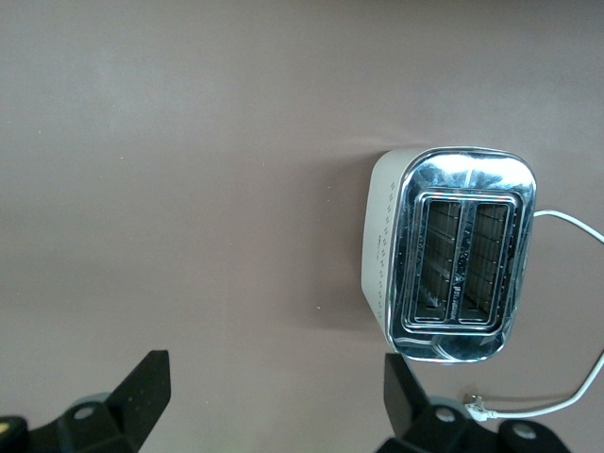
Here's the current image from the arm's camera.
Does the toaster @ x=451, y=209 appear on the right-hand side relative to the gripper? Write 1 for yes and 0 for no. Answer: 1
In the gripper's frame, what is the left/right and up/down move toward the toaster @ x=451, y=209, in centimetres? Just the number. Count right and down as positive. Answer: (17.8, -5.1)
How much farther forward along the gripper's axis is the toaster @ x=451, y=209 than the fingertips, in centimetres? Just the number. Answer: 25.1
